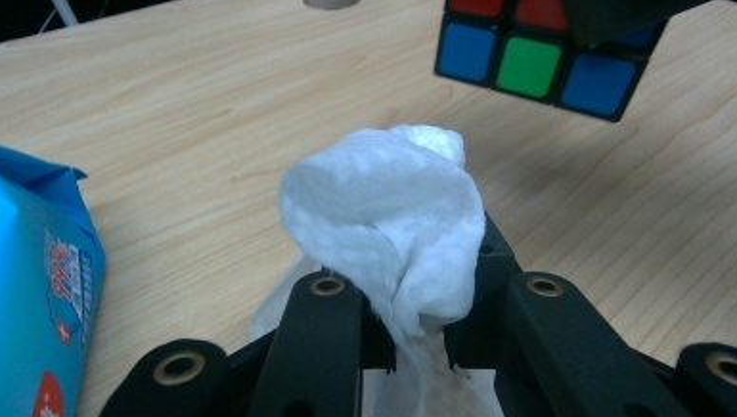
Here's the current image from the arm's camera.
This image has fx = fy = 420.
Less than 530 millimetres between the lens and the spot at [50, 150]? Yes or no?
Yes
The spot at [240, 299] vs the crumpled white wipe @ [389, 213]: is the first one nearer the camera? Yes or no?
No
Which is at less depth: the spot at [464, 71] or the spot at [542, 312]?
The spot at [542, 312]
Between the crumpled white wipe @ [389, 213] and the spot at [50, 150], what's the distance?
224 millimetres
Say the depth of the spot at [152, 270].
164 millimetres
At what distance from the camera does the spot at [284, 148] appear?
214 millimetres
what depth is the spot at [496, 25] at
113 millimetres
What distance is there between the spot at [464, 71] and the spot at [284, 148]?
116 millimetres
